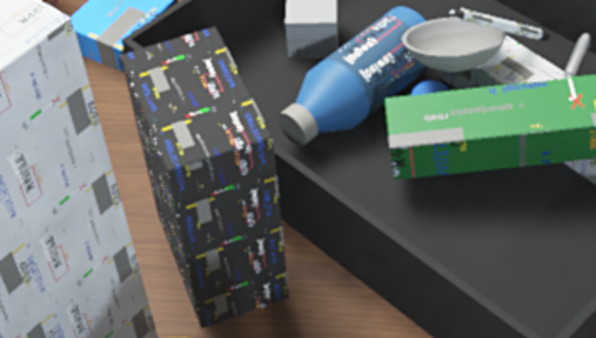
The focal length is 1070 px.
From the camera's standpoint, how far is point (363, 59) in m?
0.818

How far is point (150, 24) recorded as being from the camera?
83.1cm

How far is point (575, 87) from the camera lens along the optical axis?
2.495 ft

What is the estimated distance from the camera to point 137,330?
0.687m

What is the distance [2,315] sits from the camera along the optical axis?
56.9 cm

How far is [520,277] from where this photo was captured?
0.748m

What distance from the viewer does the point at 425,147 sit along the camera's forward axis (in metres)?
0.754

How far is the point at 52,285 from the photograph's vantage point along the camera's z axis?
1.940ft

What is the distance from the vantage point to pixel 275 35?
36.25 inches
